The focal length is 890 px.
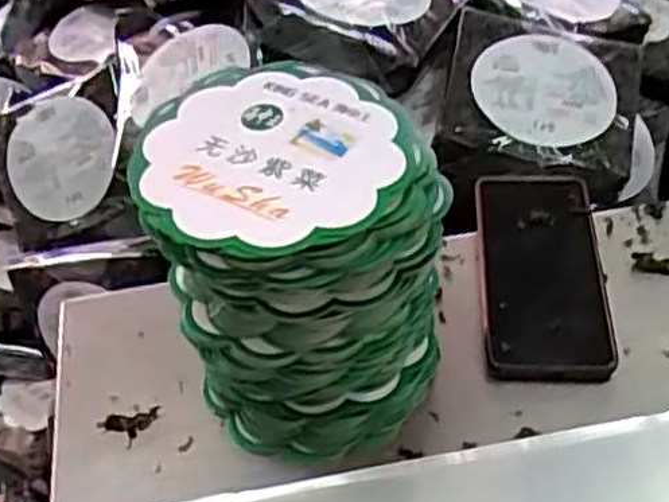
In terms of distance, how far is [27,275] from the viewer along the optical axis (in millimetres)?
1027

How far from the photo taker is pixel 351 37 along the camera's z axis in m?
0.901

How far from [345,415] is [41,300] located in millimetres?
613

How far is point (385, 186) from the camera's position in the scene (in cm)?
41.4

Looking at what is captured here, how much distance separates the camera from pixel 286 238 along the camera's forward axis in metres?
0.405

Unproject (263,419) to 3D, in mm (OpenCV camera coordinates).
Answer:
(-40, 94, 497)

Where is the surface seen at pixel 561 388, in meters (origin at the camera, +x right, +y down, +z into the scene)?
(0.133, 0.080, 0.516)

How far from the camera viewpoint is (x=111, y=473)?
0.503 metres

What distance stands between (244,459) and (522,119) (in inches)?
20.39

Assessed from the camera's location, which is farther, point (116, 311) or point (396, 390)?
point (116, 311)

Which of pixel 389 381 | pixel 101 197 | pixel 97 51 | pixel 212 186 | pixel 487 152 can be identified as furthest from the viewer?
pixel 97 51

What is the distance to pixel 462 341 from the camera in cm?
54.9

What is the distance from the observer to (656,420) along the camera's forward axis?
19.21 inches

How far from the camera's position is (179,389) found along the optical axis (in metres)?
0.540

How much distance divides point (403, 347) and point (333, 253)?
0.106 metres

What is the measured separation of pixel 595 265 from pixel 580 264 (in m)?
0.013

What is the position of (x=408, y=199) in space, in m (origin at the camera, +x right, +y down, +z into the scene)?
(0.035, -0.024, 0.419)

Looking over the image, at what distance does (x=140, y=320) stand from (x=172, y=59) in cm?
48.8

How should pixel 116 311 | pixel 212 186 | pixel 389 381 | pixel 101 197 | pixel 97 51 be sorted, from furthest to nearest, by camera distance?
pixel 97 51 → pixel 101 197 → pixel 116 311 → pixel 389 381 → pixel 212 186

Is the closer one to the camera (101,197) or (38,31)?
(101,197)

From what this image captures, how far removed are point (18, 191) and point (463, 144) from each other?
538 millimetres

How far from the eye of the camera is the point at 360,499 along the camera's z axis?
0.467 m

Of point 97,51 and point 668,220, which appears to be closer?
point 668,220
